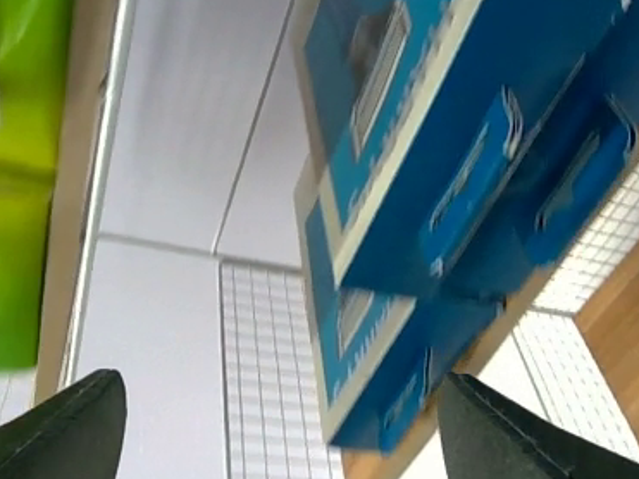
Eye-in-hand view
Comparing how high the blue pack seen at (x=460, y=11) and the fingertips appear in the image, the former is higher.
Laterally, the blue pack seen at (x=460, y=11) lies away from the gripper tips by 4.7 centimeters to the right.
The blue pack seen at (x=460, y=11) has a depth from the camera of 16.9 centimeters.
